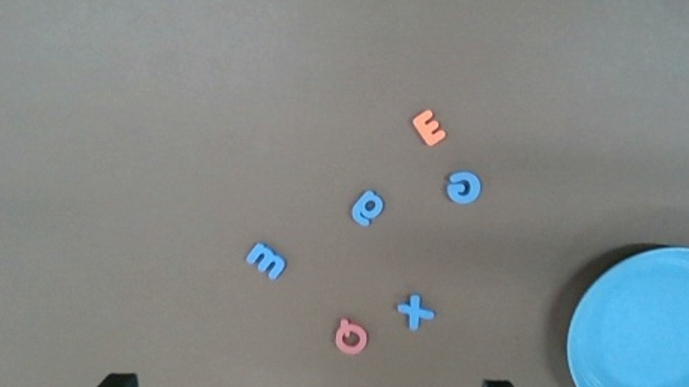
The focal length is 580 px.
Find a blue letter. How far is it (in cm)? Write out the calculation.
Pixel: (263, 257)
Edge pixels: (251, 249), (282, 271)
Apparent size = √((282 - 251)² + (271 - 249)²) = 38 px
Physical size ≈ 3.8 cm
Depth = focal length × physical size / apparent size = 580 × 3.8 / 38 = 58.0 cm
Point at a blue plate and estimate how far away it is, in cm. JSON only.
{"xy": [667, 330], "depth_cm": 60.1}
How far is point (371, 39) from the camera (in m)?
0.560
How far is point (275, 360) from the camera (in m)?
0.622
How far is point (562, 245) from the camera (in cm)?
59.4
